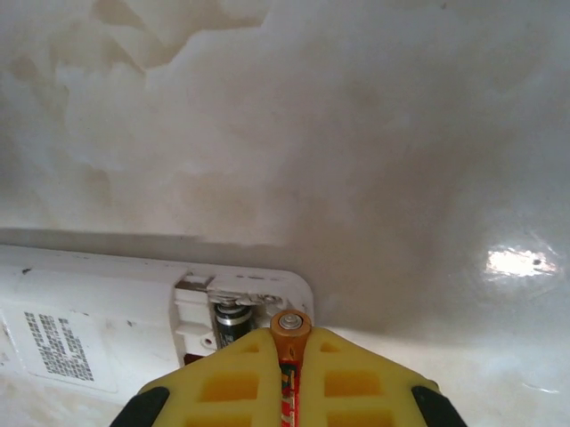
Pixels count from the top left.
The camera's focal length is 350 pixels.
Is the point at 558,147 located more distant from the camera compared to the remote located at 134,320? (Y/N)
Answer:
N
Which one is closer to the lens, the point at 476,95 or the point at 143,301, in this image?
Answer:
The point at 476,95
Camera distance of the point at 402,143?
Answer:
8 centimetres
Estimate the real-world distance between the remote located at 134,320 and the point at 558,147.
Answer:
11 centimetres
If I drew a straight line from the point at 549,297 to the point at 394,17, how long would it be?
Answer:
7 centimetres
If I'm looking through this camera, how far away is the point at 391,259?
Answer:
9 centimetres
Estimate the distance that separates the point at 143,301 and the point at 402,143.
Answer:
8 centimetres
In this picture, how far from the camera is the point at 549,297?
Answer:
8 centimetres
